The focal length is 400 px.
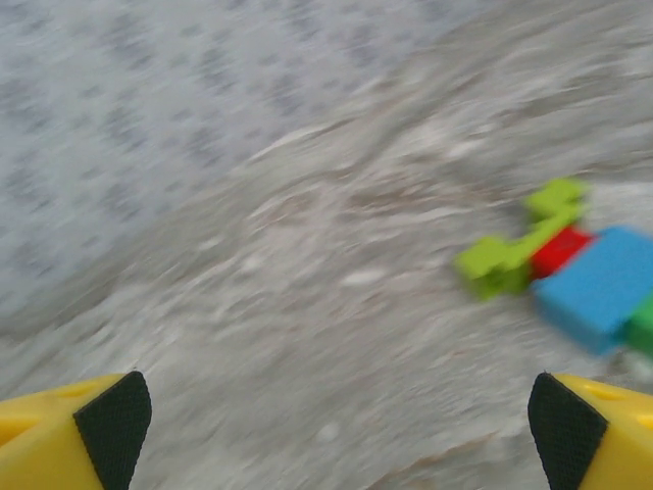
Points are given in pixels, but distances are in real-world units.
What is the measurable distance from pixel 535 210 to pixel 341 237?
15.2 cm

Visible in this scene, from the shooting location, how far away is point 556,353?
0.740ft

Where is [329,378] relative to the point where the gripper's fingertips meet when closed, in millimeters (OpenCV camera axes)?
(-3, 53, 174)

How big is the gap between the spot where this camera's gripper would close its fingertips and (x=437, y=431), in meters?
0.158

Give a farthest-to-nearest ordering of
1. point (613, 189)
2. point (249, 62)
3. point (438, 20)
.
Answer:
point (438, 20) → point (249, 62) → point (613, 189)

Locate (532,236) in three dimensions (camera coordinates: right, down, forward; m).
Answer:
(0.123, -0.006, 0.244)

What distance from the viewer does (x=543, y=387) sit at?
87 mm

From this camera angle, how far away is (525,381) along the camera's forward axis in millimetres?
222

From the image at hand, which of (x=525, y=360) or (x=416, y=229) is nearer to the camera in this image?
(x=525, y=360)

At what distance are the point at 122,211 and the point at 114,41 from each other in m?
0.184

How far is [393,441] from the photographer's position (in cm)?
22.8

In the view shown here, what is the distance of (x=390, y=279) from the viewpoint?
0.301 meters

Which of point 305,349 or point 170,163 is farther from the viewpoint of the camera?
point 170,163

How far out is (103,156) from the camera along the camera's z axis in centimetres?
42.9

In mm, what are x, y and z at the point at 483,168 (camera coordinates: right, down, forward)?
(128, -65, 337)

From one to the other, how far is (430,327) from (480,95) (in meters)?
0.264

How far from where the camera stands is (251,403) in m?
0.276

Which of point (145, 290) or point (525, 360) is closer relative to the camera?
point (525, 360)

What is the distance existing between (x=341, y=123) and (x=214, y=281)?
0.232 meters

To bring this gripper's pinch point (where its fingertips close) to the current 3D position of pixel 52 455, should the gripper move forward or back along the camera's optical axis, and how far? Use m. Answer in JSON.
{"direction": "back", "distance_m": 0.029}

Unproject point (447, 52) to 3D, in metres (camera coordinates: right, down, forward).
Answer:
(0.140, -0.234, 0.481)

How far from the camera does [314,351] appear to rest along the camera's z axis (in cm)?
28.4

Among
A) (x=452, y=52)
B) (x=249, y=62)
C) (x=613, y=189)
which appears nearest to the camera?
(x=613, y=189)

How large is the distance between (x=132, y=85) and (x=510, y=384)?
1.406ft

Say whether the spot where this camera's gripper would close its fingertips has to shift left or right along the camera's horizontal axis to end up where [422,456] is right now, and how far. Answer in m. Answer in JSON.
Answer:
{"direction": "right", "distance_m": 0.049}

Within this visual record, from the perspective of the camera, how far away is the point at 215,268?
0.380 m

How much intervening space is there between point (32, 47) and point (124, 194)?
16.1 cm
